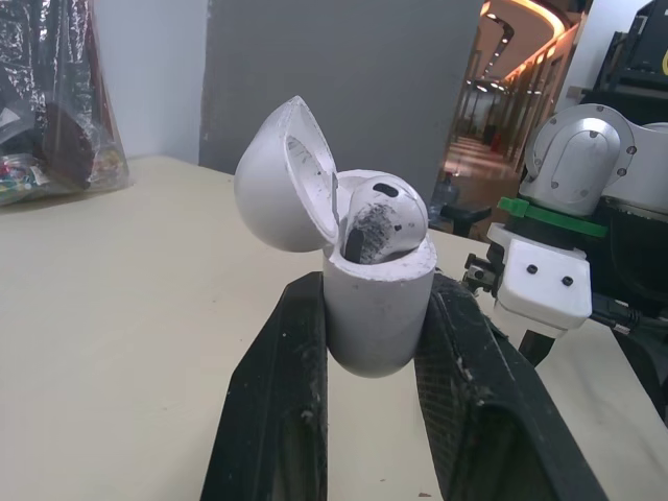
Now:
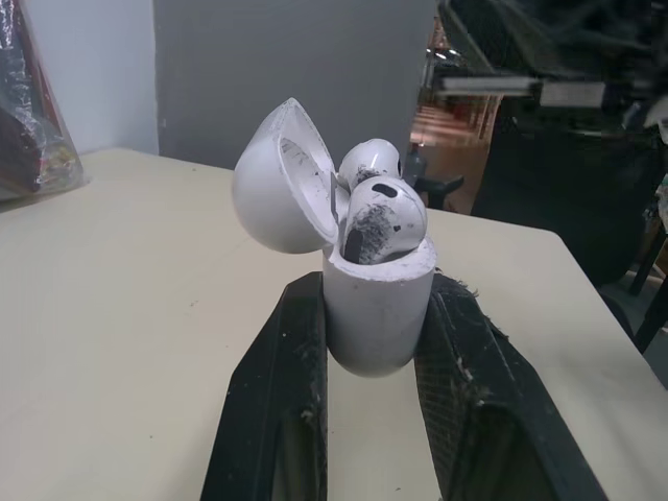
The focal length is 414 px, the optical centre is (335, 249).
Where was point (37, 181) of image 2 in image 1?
[88, 179]
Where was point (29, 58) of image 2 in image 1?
[94, 71]
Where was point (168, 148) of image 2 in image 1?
[207, 159]
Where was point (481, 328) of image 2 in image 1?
on the gripper
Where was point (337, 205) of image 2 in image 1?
moved
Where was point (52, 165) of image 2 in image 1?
[103, 166]
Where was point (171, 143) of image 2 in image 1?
[210, 155]
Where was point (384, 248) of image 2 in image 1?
moved
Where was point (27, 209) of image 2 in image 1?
[77, 205]
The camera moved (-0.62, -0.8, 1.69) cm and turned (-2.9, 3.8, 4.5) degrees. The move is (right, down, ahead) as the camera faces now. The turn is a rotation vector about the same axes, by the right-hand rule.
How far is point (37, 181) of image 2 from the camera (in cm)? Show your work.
In image 1: (88, 179)
Lens distortion: small
Without the rotation = (88, 179) rotated by (2.9, -3.8, -4.5) degrees = (41, 176)
Disparity in y = 176 − 181 = -5 px, too small to triangulate
Estimated depth ≈ 43.5 cm
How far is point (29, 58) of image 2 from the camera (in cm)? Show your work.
In image 1: (94, 71)
Lens distortion: small
Without the rotation = (94, 71) rotated by (2.9, -3.8, -4.5) degrees = (34, 59)
Disparity in x = 34 − 29 = 5 px, too small to triangulate
Estimated depth ≈ 43.5 cm
